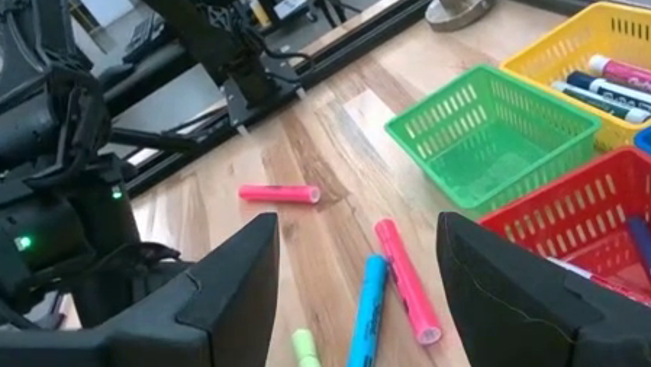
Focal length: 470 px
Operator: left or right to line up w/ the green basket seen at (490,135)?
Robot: right
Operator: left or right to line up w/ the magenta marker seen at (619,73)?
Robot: right
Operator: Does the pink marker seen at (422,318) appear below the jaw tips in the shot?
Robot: yes
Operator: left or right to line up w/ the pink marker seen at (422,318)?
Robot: right
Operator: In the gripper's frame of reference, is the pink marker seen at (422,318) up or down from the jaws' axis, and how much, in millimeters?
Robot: 166 millimeters down
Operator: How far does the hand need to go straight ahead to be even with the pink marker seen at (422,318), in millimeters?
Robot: roughly 162 millimeters
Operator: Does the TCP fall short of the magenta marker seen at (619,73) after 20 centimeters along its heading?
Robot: yes
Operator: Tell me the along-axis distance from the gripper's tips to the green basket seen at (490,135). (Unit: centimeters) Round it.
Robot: roughly 33 centimeters
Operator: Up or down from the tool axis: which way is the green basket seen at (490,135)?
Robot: down
